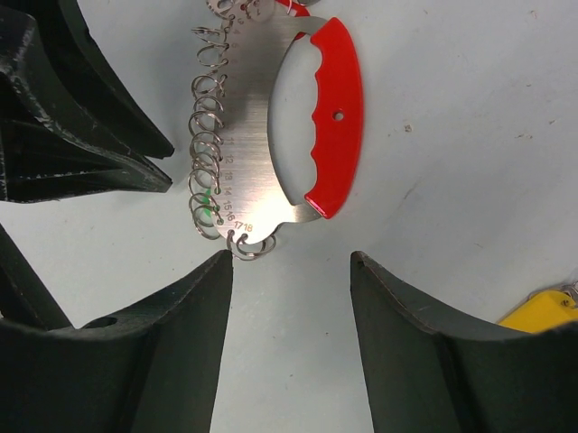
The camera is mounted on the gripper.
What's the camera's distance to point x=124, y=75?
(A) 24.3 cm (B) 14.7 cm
(A) 24.3 cm

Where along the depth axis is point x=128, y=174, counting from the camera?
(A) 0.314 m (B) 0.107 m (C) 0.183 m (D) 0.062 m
(C) 0.183 m

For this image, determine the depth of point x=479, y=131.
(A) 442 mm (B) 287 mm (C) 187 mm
(C) 187 mm

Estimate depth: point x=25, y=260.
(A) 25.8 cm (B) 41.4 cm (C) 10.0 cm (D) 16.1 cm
(A) 25.8 cm

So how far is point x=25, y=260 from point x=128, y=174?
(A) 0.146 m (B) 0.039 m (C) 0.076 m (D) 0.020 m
(A) 0.146 m

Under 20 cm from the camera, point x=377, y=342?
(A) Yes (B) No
(A) Yes

